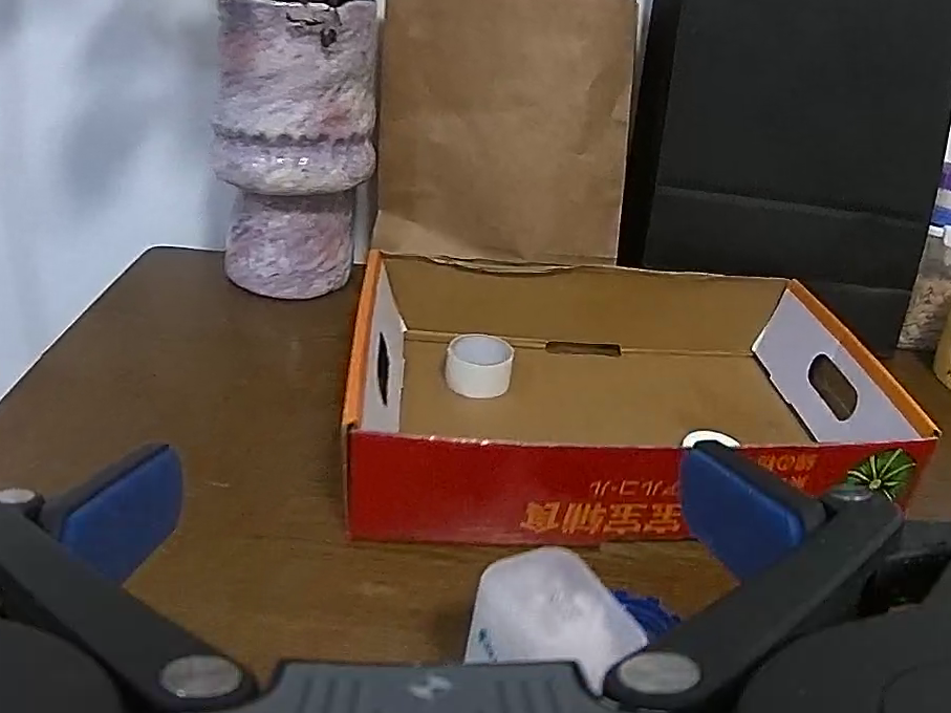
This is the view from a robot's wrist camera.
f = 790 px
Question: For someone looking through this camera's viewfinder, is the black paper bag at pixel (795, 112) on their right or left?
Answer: right

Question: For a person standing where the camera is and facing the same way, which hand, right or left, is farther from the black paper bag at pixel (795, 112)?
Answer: left

